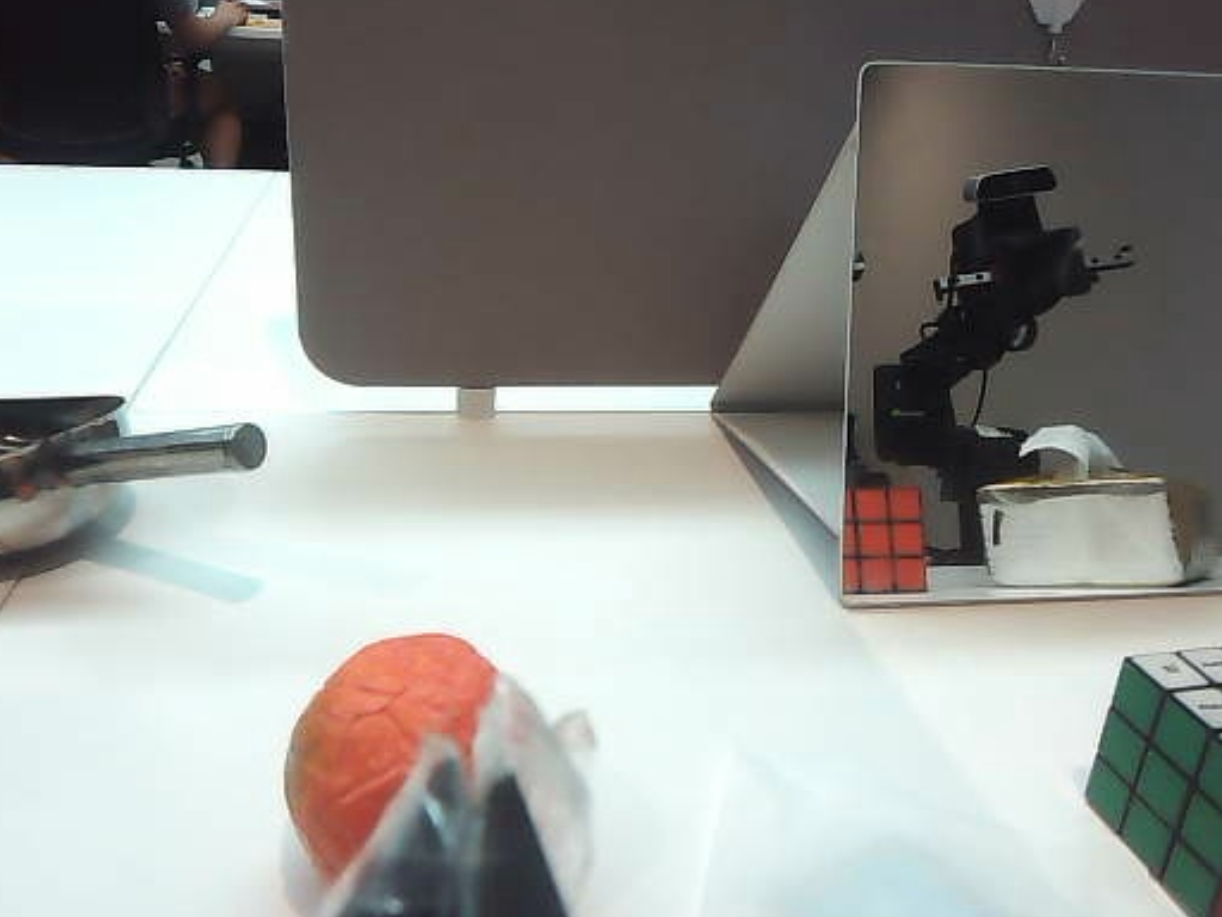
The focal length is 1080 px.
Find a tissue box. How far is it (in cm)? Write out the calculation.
Pixel: (1120, 526)
Endpoints: (1094, 478), (1096, 584)
Size in the image = sqrt((1096 - 1094)^2 + (584 - 478)^2) = 106 px
Real size ≈ 4.8 cm
Distance from the camera = focal length * real size / size in the image = 1080 * 4.8 / 106 = 48.9 cm
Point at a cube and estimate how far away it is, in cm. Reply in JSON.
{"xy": [1206, 765], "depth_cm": 31.7}
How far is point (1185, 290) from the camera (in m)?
0.481
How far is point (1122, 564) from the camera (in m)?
0.491
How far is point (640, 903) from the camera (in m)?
0.320
